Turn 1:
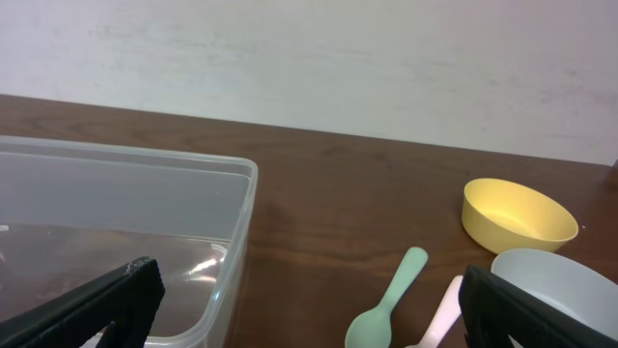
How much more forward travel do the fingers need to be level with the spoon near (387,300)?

Roughly 142 mm.

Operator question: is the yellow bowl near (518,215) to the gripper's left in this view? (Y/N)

N.

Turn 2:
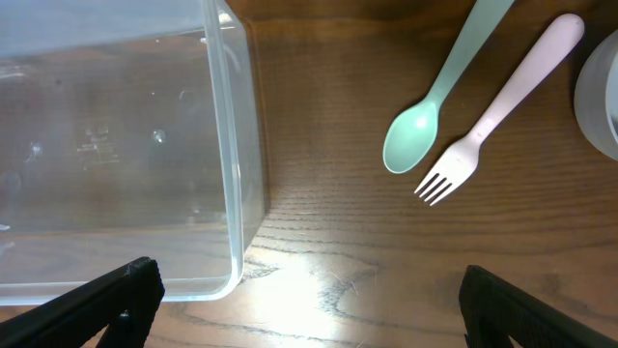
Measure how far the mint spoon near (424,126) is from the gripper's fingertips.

Roughly 174 mm.

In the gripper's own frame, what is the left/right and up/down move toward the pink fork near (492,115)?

135 mm to the right and 15 mm up.

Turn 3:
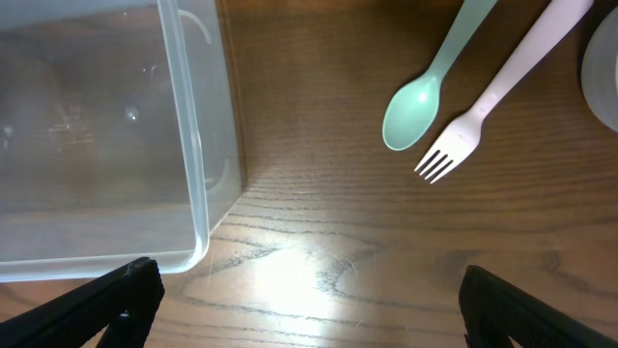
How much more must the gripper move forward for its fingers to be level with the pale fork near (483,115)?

Roughly 149 mm.

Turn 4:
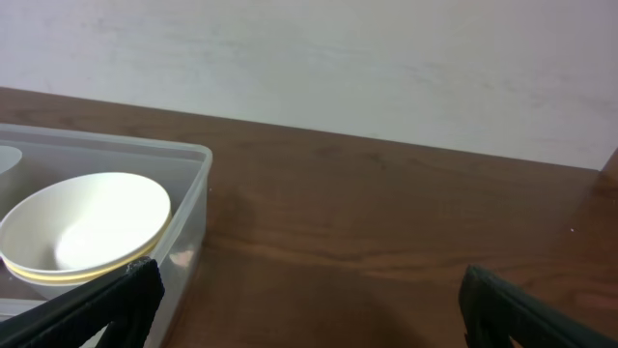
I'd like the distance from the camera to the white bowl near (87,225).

Roughly 271 mm.

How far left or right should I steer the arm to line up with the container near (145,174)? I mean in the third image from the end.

140 mm to the left.

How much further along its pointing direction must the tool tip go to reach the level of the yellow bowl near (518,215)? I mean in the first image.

Roughly 282 mm.

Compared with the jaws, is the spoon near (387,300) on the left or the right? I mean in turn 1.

Right.

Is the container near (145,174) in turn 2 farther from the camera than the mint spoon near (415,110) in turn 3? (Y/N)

Y.

